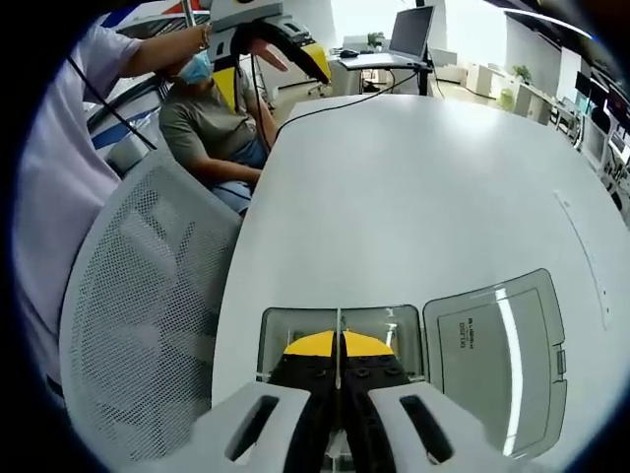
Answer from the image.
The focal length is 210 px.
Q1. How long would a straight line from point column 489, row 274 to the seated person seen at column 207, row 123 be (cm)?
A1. 90.7cm.

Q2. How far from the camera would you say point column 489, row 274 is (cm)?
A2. 18.0cm.

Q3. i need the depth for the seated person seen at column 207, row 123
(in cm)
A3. 59.9cm.

